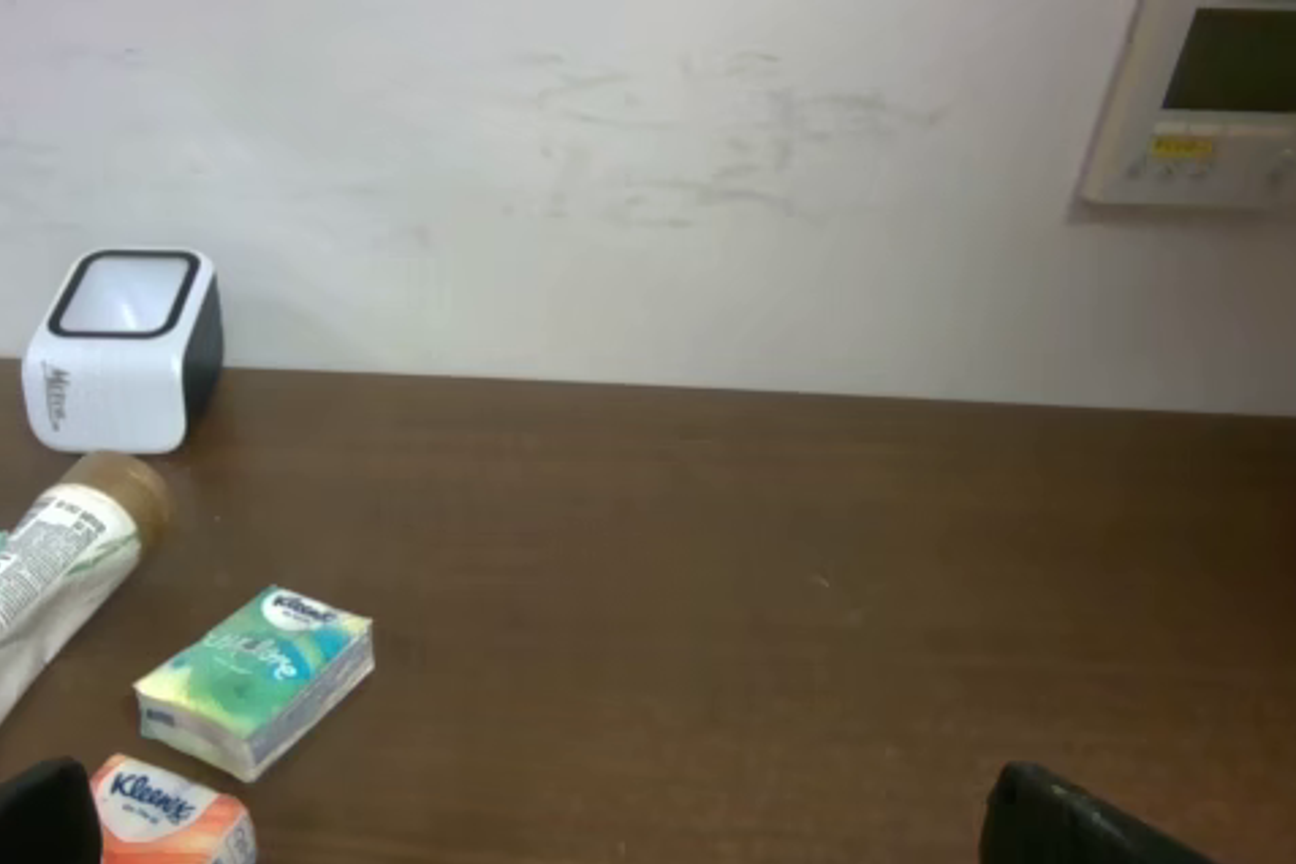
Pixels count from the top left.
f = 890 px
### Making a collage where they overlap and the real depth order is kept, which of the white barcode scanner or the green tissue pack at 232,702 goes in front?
the green tissue pack

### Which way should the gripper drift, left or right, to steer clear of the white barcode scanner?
right

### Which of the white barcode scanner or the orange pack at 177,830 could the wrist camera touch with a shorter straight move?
the orange pack

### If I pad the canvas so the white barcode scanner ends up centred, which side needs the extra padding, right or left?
left

